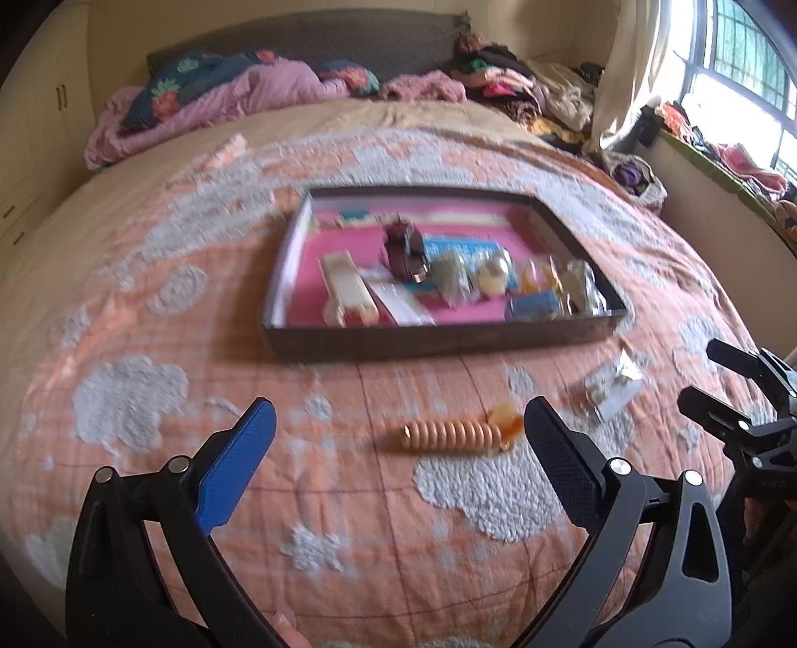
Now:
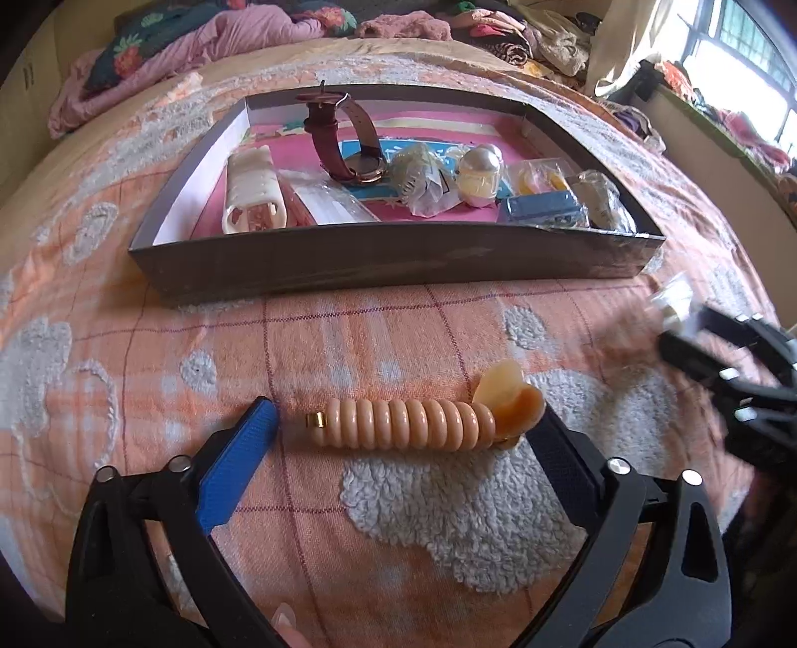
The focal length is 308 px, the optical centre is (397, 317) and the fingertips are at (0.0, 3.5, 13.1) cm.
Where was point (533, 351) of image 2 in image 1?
[525, 395]
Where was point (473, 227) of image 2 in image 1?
[489, 324]
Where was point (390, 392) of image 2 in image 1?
[441, 418]
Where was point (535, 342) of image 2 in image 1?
[526, 390]
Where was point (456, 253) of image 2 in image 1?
[478, 337]
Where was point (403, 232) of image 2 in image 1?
[447, 328]
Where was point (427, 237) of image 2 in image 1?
[461, 329]
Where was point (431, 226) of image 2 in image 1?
[463, 324]
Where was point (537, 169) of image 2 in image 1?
[535, 265]
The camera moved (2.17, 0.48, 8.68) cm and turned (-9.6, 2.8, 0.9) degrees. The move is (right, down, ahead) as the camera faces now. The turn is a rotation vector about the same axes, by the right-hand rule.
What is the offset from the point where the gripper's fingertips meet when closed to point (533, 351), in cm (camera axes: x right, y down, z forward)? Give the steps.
Same point in image 1: (525, 395)
Lens distortion: too large to triangulate
Depth by eye ≈ 12.8 cm
Right of the camera ≈ 6.1 cm
Down from the camera ≈ 1.5 cm
From the fingertips = (right, down, depth) - fingertips = (6.1, 1.5, 12.8) - (0.0, 3.5, 13.1) = (6.1, -2.0, -0.3) cm
Between the fingers? no
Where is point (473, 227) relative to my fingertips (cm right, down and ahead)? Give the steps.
Same point in image 1: (489, 324)
Lens distortion: too large to triangulate
Depth by eye ≈ 11.6 cm
Right of the camera ≈ 3.0 cm
Down from the camera ≈ -3.6 cm
From the fingertips = (right, down, depth) - fingertips = (3.0, -3.6, 11.6) - (0.0, 3.5, 13.1) = (3.0, -7.1, -1.5) cm
Between the fingers? no
